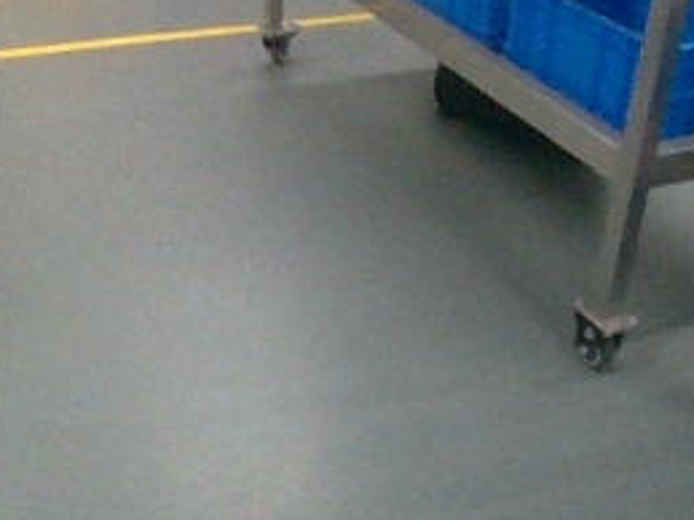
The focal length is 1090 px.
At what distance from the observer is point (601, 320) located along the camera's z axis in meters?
1.772

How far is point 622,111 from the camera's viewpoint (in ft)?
5.628

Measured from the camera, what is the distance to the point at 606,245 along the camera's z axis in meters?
1.729

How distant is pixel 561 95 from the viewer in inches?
72.67

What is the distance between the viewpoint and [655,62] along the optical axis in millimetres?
1559

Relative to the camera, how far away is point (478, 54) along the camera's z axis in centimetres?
200.9

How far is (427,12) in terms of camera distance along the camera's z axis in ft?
7.164

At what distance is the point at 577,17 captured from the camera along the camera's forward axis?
1.769m
